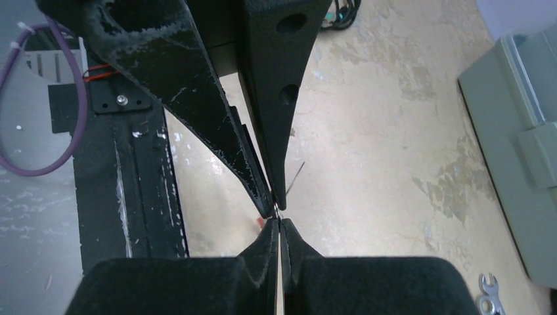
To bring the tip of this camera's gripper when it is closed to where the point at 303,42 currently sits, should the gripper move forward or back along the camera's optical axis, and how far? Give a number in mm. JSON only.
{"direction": "back", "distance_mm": 67}

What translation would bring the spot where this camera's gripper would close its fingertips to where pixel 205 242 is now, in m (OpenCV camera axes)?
(-0.097, 0.068, 0.217)

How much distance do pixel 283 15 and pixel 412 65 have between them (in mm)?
559

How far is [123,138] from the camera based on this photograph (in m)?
0.368

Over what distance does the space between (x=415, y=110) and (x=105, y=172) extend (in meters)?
0.501

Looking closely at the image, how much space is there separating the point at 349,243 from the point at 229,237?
0.172 metres

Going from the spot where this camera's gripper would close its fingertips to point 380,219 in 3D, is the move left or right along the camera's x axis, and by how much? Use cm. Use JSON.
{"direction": "right", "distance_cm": 15.2}

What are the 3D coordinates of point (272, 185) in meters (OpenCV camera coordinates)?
(-0.005, 0.012, 0.139)

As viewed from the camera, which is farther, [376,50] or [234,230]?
[376,50]

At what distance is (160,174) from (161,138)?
0.161ft

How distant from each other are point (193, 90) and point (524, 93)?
0.546 m

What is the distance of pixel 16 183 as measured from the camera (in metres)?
0.322

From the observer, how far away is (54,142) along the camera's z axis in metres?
0.343

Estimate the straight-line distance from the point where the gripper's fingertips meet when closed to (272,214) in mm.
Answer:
11

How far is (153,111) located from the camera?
1.275ft

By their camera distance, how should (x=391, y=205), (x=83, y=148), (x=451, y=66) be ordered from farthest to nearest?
1. (x=451, y=66)
2. (x=391, y=205)
3. (x=83, y=148)

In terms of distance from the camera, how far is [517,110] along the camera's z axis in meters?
0.450

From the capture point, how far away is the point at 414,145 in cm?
49.3

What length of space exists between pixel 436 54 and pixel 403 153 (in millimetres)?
244

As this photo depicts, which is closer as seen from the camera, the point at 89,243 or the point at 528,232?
the point at 89,243

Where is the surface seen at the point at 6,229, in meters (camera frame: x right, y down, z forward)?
(-0.302, 0.075, 0.308)

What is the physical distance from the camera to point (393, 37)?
1.810 feet

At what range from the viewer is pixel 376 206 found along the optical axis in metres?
0.442

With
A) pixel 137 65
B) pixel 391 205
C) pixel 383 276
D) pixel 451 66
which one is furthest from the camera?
pixel 451 66

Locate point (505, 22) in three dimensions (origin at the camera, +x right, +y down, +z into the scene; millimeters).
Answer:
(496, -309, 629)

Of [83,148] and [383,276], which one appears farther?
[83,148]

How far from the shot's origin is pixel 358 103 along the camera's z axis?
1.595 ft
